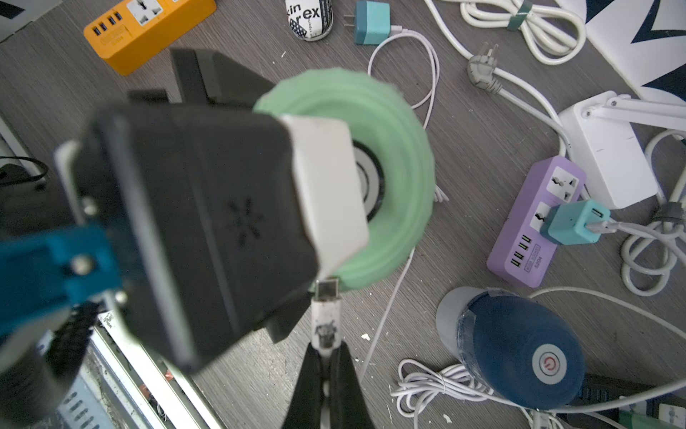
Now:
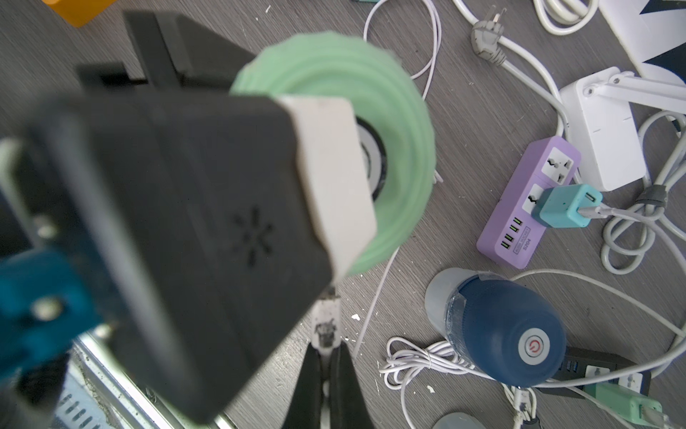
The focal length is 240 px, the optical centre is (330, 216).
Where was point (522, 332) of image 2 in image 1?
[536, 348]
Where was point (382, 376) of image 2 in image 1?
[394, 401]
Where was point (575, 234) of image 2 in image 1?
[591, 253]
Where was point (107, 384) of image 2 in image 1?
[121, 399]
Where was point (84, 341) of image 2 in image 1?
[104, 353]
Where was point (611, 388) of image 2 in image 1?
[650, 422]
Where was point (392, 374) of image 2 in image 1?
[405, 399]
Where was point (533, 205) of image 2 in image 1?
[541, 222]
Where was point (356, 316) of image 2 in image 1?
[366, 336]
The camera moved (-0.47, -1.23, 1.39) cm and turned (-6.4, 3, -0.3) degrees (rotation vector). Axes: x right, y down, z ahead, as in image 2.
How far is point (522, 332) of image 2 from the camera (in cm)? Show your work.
Same point in image 1: (536, 348)
Lens distortion: small, but non-square pixels can throw off triangulation
Depth by eye ≈ 20.2 cm
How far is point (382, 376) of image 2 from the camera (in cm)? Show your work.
Same point in image 1: (394, 401)
Lens distortion: small, but non-square pixels can throw off triangulation
Depth by eye ≈ 30.6 cm
